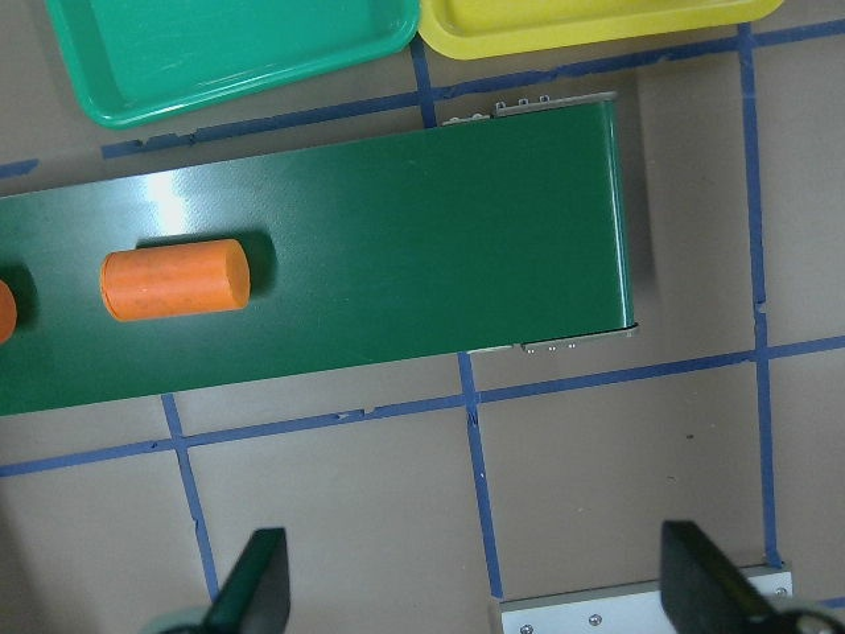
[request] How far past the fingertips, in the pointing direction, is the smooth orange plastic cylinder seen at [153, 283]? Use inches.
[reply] Around 9.0 in forward.
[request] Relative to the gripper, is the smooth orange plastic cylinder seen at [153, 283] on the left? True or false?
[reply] true
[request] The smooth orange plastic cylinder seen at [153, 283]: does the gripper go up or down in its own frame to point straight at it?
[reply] It's up in the gripper's frame.
